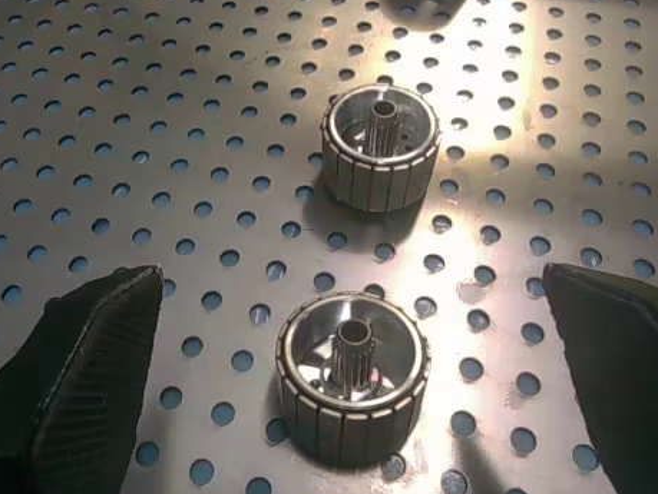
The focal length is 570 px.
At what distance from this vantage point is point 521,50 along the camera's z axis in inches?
8.79

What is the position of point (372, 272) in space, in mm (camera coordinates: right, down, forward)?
(13, 8, 170)

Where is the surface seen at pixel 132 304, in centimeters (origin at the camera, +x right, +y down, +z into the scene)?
(-3.1, 0.9, 8.7)

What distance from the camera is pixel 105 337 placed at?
0.245 ft

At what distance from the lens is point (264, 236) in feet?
0.577

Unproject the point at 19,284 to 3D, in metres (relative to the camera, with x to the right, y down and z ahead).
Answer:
(-0.094, 0.011, 0.165)

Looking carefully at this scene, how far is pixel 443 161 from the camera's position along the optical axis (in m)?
0.193

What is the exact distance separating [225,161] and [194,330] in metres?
0.063

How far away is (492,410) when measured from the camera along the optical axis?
0.485 feet

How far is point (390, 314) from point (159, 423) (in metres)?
0.066

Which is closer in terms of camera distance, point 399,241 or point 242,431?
point 242,431

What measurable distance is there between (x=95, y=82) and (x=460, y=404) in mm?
174

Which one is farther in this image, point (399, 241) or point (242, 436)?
point (399, 241)

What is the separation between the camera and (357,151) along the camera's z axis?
0.566 ft

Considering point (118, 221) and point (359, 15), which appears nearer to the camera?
point (118, 221)

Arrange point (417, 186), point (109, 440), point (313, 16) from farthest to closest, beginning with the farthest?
point (313, 16), point (417, 186), point (109, 440)

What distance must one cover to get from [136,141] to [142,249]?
0.046m

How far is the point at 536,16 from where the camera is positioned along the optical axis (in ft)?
0.768

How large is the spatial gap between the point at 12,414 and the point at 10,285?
0.406ft

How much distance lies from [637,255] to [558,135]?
5.0 cm

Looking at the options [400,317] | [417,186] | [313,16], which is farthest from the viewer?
[313,16]

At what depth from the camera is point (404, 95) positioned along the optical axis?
17.5 centimetres

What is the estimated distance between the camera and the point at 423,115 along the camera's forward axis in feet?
0.560
